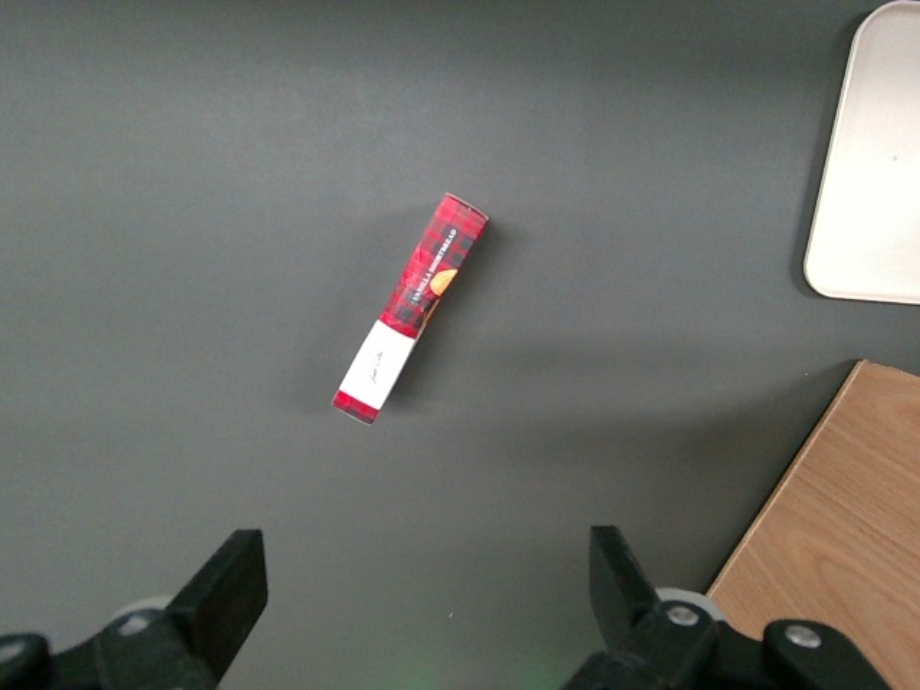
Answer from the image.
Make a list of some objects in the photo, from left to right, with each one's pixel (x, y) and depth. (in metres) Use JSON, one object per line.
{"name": "red and white box", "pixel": [456, 224], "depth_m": 0.445}
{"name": "wooden board", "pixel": [837, 541], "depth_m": 0.500}
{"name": "white tray", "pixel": [864, 243], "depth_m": 0.531}

